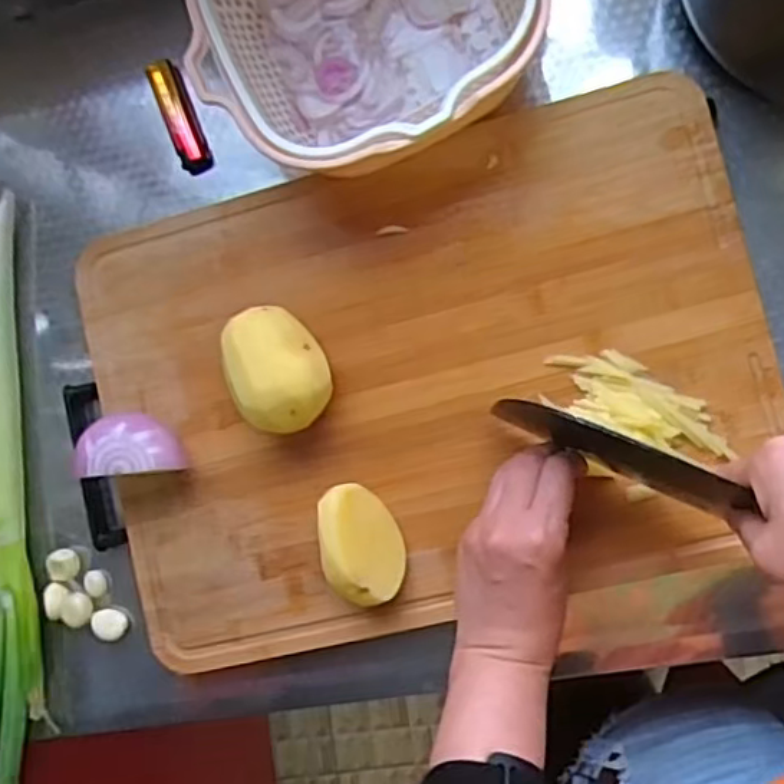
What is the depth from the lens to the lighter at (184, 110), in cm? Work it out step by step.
Edges: (157, 60), (202, 174)
True size across the line of sight ≈ 8.9 cm
Size in the image = √((202 - 157)² + (174 - 60)²) = 123 px
Focal length ≈ 810 px
Distance from the camera = focal length · true size / size in the image = 810 · 8.9 / 123 = 58.6 cm
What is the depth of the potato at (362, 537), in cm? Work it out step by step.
Edges: (360, 484), (360, 606)
True size across the line of sight ≈ 7.9 cm
Size in the image = 606 - 484 = 122 px
Distance from the camera = focal length · true size / size in the image = 810 · 7.9 / 122 = 52.5 cm
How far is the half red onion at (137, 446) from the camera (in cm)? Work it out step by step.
Edges: (73, 454), (182, 446)
True size across the line of sight ≈ 7.3 cm
Size in the image = √((182 - 73)² + (454 - 446)²) = 109 px
Distance from the camera = focal length · true size / size in the image = 810 · 7.3 / 109 = 54.2 cm
